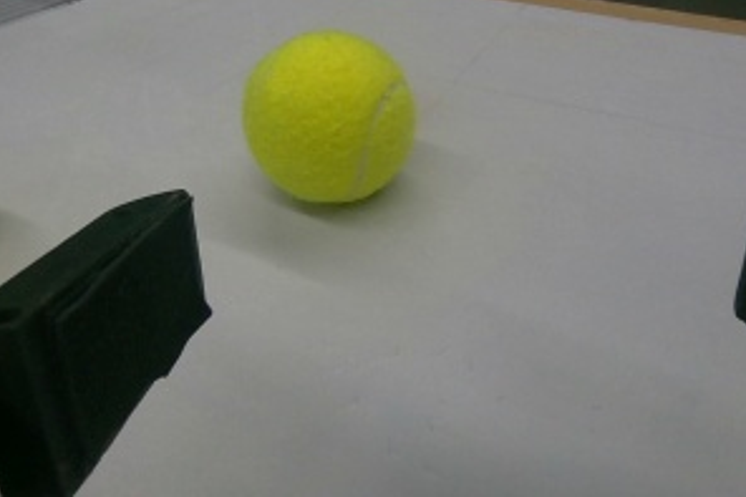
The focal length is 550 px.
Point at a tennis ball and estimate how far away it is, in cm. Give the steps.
Pixel: (328, 109)
Endpoints: (243, 116), (414, 116)
Size in the image = 414 − 243 = 171 px
Actual size ≈ 6.2 cm
Depth = focal length × actual size ÷ size in the image = 550 × 6.2 ÷ 171 = 19.9 cm
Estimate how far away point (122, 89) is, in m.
0.305
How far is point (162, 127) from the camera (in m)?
0.274
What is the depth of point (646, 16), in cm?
43.4
